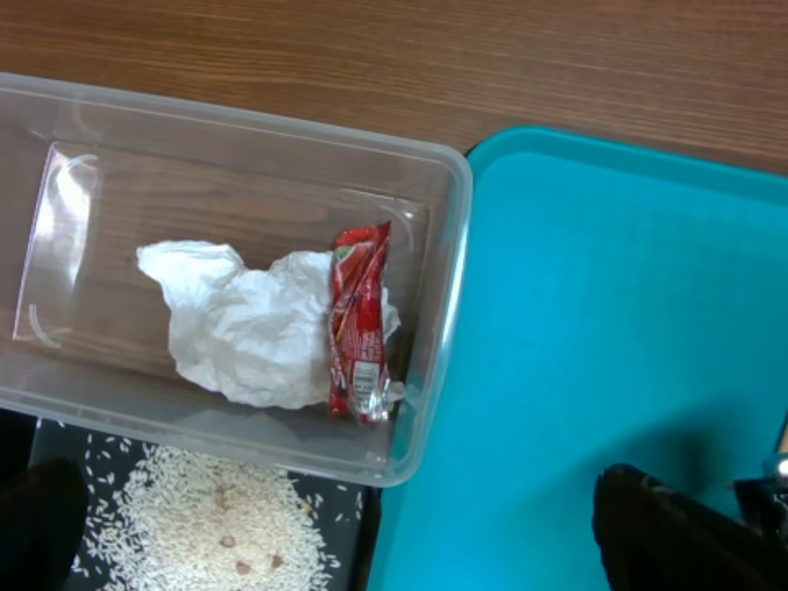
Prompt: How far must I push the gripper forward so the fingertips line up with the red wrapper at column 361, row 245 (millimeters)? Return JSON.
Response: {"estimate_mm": 267}

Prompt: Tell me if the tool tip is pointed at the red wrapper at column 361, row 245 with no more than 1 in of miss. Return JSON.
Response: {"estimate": false}

